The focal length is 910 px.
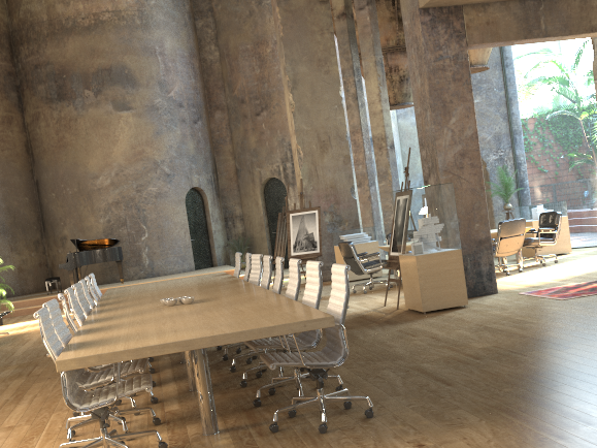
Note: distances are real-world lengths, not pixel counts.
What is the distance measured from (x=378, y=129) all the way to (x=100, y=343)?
13.0 m

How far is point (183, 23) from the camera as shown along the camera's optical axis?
2588 centimetres

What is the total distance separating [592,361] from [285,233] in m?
12.8

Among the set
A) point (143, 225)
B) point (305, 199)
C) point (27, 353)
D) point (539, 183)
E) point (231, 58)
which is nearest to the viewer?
point (27, 353)

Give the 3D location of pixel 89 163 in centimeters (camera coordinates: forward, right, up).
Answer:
(2450, -551, 157)

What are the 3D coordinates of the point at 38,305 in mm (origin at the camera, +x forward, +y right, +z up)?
(21958, -6171, -1946)

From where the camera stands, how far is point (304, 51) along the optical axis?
18.8m

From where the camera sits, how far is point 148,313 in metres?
7.49

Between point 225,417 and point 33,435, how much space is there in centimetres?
156

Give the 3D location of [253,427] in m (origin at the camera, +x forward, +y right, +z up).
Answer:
(6.11, -0.31, -1.38)

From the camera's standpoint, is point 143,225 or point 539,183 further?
point 539,183

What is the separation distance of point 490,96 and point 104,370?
1352cm

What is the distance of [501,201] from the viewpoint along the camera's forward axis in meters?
18.9

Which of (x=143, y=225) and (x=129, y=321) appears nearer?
(x=129, y=321)

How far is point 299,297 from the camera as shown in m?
15.8

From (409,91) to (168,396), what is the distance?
14.8m

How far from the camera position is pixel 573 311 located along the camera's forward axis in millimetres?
9383

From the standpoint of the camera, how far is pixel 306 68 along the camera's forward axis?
18752 mm

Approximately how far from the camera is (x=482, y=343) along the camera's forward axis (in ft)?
26.9

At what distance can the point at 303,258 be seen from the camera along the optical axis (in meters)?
16.9

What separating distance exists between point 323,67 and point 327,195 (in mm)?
2614

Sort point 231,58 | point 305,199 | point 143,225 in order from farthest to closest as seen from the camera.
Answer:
1. point 231,58
2. point 143,225
3. point 305,199

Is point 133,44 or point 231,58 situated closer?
point 133,44
